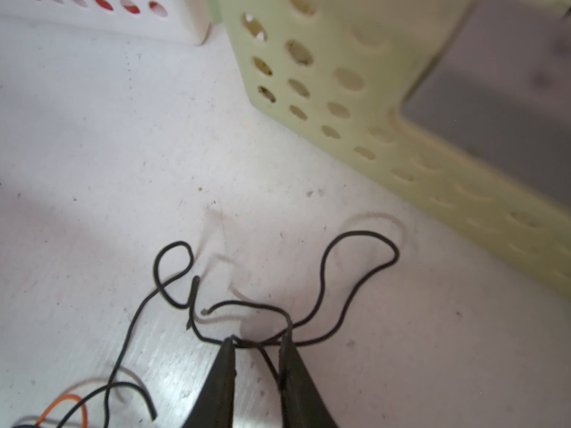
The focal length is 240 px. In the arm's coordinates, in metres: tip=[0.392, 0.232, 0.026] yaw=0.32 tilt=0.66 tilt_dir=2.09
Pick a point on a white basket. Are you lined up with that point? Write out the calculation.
White basket: at (168, 20)
Going straight down, the gripper lands at: (255, 338)
Offset right in the image ≈ -0.038 m
Offset up in the image ≈ 0.139 m
Image right, in the arm's axes = (cos(yaw), sin(yaw)) = (cos(0.32), sin(0.32)) = (0.949, 0.315)
Image up, in the arm's axes = (-sin(yaw), cos(yaw)) = (-0.315, 0.949)
Move = offset right × image right + offset up × image up = -0.038 × (0.949, 0.315) + 0.139 × (-0.315, 0.949) = (-0.080, 0.120) m
New position = tip + move = (0.392, 0.232) + (-0.080, 0.120) = (0.312, 0.352) m
Distance to move = √((-0.080)² + 0.120²) = 0.144 m
Lined up (within 0.02 m)? 0.144 ≥ 0.02, so no
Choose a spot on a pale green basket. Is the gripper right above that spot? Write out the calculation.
Pale green basket: at (329, 77)
Going straight down, the gripper lands at: (255, 338)
Offset right in the image ≈ 0.028 m
Offset up in the image ≈ 0.077 m
Image right, in the arm's axes = (cos(yaw), sin(yaw)) = (cos(0.32), sin(0.32)) = (0.949, 0.315)
Image up, in the arm's axes = (-sin(yaw), cos(yaw)) = (-0.315, 0.949)
Move = offset right × image right + offset up × image up = 0.028 × (0.949, 0.315) + 0.077 × (-0.315, 0.949) = (0.002, 0.082) m
New position = tip + move = (0.392, 0.232) + (0.002, 0.082) = (0.394, 0.314) m
Distance to move = √(0.002² + 0.082²) = 0.082 m
Lined up (within 0.02 m)? 0.082 ≥ 0.02, so no
